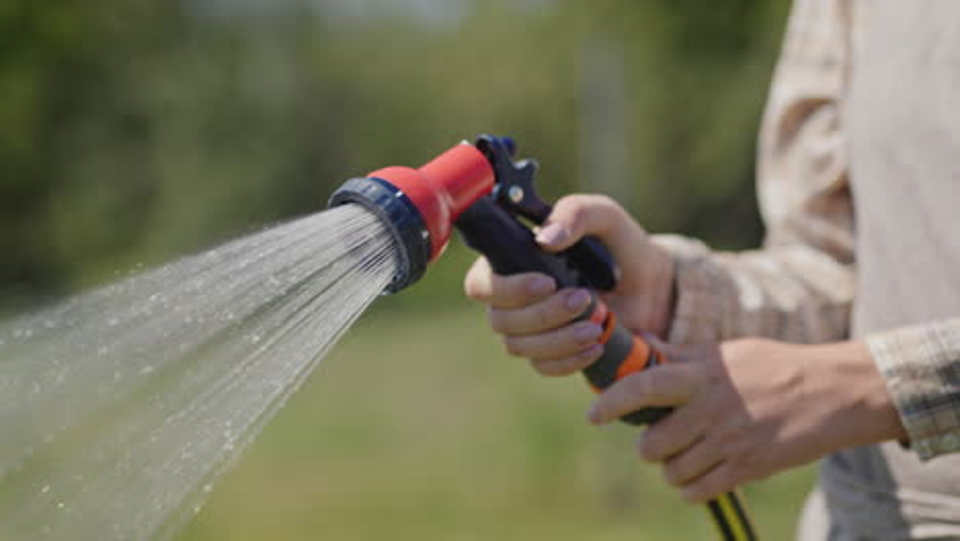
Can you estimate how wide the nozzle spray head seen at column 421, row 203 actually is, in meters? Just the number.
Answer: 0.058
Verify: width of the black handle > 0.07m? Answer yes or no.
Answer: no
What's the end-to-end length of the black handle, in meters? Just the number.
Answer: 0.149
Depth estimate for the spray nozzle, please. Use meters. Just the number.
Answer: 0.799
